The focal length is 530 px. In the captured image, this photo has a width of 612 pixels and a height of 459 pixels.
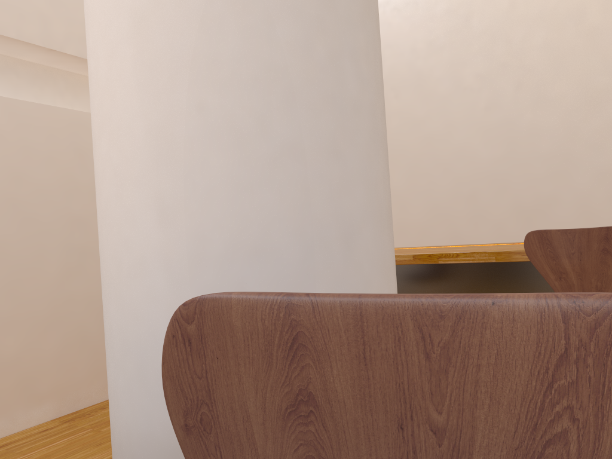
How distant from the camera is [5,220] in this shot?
2.17 meters

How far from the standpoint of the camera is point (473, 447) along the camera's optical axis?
0.32 metres

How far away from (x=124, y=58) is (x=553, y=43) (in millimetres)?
4591

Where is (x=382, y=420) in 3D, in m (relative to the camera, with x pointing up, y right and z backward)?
(-0.13, 0.05, -0.35)

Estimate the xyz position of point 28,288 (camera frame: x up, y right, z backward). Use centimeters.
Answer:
(-25, -117, -224)

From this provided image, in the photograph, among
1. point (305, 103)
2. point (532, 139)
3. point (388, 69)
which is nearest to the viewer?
point (305, 103)

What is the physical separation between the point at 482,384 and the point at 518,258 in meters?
2.03

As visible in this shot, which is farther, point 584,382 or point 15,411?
point 15,411

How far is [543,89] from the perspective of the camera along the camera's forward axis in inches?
175

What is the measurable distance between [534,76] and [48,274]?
13.2 feet

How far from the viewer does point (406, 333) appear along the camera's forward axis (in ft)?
1.14

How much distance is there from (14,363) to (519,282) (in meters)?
2.47

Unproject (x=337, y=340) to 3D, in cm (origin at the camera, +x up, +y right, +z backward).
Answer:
(-8, 2, -37)

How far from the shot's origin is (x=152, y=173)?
610mm

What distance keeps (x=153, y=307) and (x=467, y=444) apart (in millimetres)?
403

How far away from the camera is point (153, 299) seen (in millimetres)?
612

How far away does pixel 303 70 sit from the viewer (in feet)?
2.01

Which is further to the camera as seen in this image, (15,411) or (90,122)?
(90,122)

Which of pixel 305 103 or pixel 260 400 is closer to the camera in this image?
pixel 260 400

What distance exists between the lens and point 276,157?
0.60 meters

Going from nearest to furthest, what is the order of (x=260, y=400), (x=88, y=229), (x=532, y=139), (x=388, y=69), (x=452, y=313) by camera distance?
(x=452, y=313)
(x=260, y=400)
(x=88, y=229)
(x=532, y=139)
(x=388, y=69)

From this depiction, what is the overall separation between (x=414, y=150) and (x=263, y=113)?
15.1 ft

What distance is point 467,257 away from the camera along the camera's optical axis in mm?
2299
